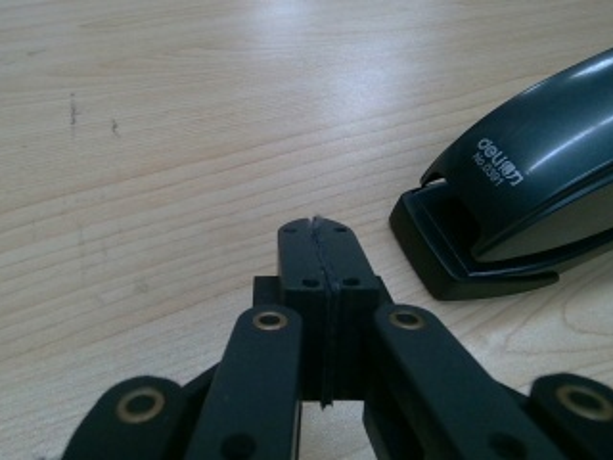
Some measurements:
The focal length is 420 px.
Seen from the camera, which is farther off, the surface at <27, 298> or the surface at <535, 43>? Tell me briefly. Answer: The surface at <535, 43>, by depth.
Determine the distance from the surface at <401, 79> to the surface at <334, 365>. Tell me briefly. Answer: About 0.216 m, straight-line.
Check if the surface at <401, 79> is closer to camera than the surface at <113, 133>. Answer: no
Pick the farther one: the surface at <439, 353> or the surface at <408, 156>. Tell me briefly. Answer: The surface at <408, 156> is more distant.
